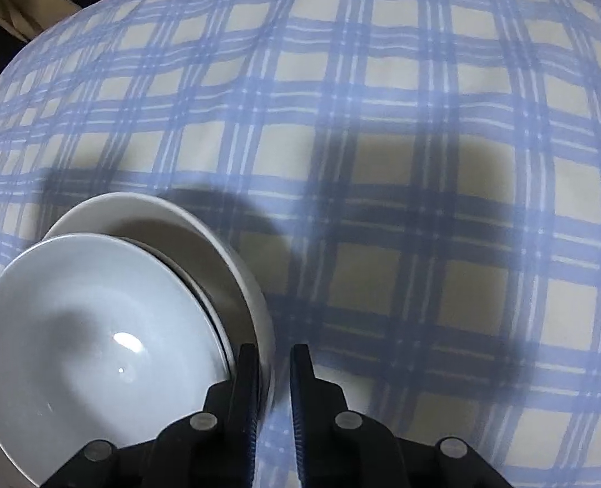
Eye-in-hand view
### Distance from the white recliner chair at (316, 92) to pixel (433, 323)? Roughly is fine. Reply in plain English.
I can't see the white recliner chair here.

### Next, the distance between the bowl at (94, 343) and pixel (307, 248). Roughly is fine. Reply in plain English.
My estimate is 11 centimetres.

### How far off is pixel (50, 437) from whoever took this picture? Roughly is fine. Reply in plain English.
Roughly 11 centimetres.

